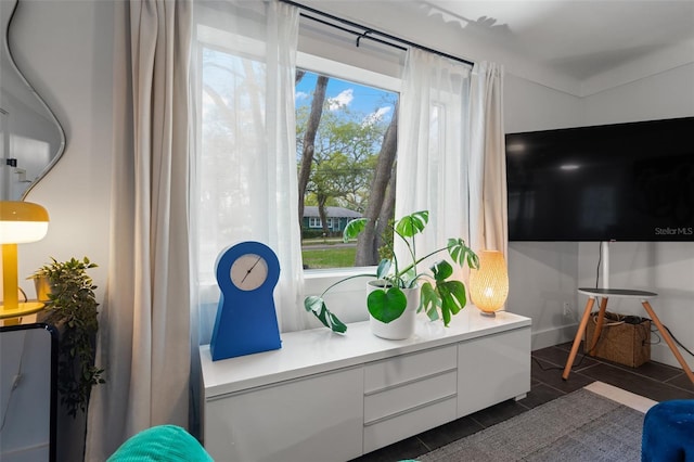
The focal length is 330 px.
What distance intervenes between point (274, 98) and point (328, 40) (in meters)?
0.56

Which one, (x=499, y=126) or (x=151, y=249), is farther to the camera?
(x=499, y=126)

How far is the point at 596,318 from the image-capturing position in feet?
9.03

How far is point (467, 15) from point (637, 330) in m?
2.68

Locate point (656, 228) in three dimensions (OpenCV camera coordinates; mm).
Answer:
(2136, -19, 2252)

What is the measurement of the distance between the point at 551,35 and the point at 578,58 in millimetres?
534

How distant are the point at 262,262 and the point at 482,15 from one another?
2.16m

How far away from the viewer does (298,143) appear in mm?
2107

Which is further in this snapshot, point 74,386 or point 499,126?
point 499,126

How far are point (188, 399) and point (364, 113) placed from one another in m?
2.00

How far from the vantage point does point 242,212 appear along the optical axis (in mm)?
1702

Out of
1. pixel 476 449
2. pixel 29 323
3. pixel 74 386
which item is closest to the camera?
pixel 29 323

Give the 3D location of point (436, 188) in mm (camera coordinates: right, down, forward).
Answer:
(625, -299, 2279)

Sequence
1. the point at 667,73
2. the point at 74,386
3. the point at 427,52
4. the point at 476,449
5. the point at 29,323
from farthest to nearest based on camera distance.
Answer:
the point at 667,73 > the point at 427,52 > the point at 476,449 > the point at 74,386 > the point at 29,323

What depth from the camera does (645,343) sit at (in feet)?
8.61

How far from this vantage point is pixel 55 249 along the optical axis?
141cm

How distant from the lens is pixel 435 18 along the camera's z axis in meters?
2.20

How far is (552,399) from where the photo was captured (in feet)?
6.85

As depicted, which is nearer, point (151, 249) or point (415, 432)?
point (151, 249)

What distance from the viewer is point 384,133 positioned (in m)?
2.40

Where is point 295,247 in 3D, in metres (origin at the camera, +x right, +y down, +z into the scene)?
(-0.28, 0.09, 1.79)

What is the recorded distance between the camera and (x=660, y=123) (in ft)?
7.30

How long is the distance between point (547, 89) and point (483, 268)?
6.36 ft
